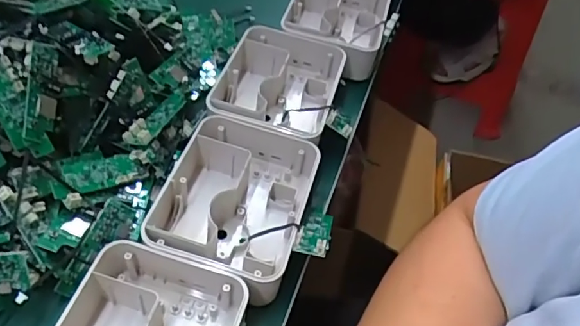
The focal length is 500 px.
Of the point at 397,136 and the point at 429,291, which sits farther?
the point at 397,136

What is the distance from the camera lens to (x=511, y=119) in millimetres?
1520

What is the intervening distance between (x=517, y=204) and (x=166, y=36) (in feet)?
1.033

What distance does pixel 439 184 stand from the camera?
0.991 meters

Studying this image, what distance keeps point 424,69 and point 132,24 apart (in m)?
0.958

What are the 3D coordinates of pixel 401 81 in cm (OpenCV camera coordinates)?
(26.7, -19.5, 120.9)

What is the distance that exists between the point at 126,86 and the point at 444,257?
0.854 feet

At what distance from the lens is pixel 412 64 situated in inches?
46.31

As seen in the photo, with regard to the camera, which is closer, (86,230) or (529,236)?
(529,236)

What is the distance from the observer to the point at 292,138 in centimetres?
39.7

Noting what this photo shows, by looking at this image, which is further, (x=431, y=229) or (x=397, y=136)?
(x=397, y=136)

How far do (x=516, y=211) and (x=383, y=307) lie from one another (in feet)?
0.307

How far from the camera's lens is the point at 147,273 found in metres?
0.347

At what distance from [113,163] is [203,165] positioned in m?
0.070

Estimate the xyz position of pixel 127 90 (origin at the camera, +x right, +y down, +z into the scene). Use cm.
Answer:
(-12.6, -5.6, 38.7)

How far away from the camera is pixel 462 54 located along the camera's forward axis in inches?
50.48

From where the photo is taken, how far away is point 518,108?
1542 millimetres

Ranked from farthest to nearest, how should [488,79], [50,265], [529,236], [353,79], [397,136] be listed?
1. [488,79]
2. [397,136]
3. [353,79]
4. [50,265]
5. [529,236]

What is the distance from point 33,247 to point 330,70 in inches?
11.93

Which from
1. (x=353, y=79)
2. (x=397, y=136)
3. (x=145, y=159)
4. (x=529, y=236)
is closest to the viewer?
(x=529, y=236)

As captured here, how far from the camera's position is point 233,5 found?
798 mm

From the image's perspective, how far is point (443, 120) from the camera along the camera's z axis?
4.649ft

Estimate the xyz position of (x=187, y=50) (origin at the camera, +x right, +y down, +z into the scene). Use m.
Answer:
(-0.095, -0.105, 0.465)
